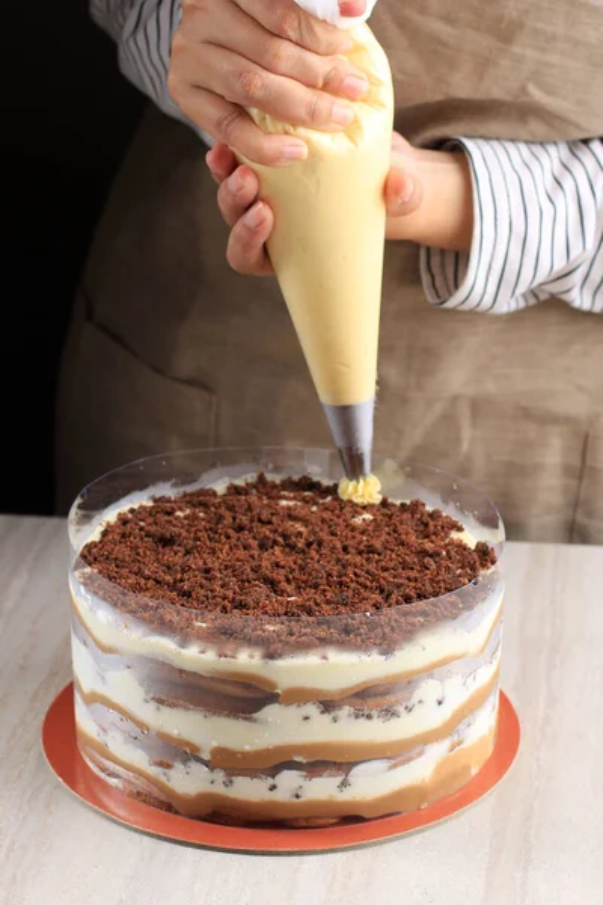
**Question:** For this image, determine the depth of the layered cake. Use cm. Leave out the unit.
**Answer:** 82.0

**Question:** Judging by depth only, is the orange cake board nearer to the viewer than the point at (409,122)? (yes/no)
**Answer:** Yes.

**Question:** Distance of the metal piping nozzle from the lens? Use cm. Leave out the unit.
**Answer:** 96.6

**Question:** The point at (459,46) closer than 60 centimeters to the lens? (yes/no)
**Answer:** No.

**Question:** Give me the depth of the point at (250,472). Use cm. Leave out the unit.
**Answer:** 103.8

**Question:** Quick one: depth of the point at (416,495)? Use cm. Leave out the unit.
**Answer:** 100.3

